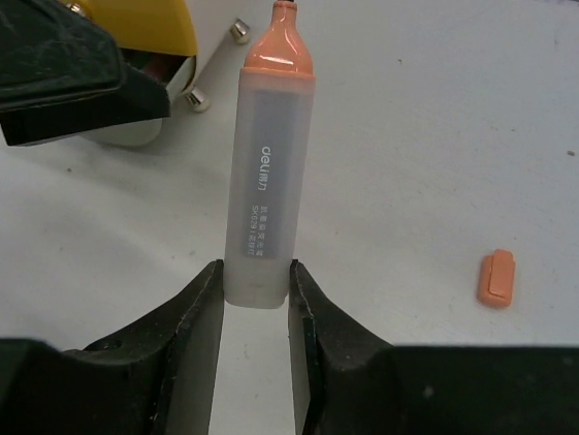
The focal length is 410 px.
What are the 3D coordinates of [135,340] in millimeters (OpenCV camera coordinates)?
(-30, 24, 76)

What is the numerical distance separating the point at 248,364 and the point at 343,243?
136mm

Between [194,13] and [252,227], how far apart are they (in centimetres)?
30.6

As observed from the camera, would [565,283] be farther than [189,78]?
No

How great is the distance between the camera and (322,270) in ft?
1.19

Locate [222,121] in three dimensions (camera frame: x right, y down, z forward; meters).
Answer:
(-0.078, -0.111, 0.471)

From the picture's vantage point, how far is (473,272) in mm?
347

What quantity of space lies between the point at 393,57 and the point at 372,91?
6.2 cm

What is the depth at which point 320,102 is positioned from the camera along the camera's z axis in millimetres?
468

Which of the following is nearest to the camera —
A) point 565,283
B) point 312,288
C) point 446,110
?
point 312,288

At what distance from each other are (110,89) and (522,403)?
105 millimetres

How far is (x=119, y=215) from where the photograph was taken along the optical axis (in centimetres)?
41.9

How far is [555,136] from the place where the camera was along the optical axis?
0.41 meters

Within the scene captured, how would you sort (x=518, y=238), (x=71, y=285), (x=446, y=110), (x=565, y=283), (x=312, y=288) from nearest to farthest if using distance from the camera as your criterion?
(x=312, y=288) → (x=565, y=283) → (x=518, y=238) → (x=71, y=285) → (x=446, y=110)

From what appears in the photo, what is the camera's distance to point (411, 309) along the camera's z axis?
0.34 m

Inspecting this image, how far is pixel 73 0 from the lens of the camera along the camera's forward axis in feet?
1.23

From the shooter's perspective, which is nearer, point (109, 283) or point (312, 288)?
point (312, 288)

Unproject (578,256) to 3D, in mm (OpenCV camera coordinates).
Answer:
(242, 33, 344)

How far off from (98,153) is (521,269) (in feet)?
1.49

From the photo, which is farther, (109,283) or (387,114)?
(387,114)

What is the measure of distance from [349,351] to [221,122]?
1.408 feet

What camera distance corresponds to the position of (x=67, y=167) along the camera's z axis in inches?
18.19

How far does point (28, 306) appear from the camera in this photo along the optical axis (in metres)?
0.38
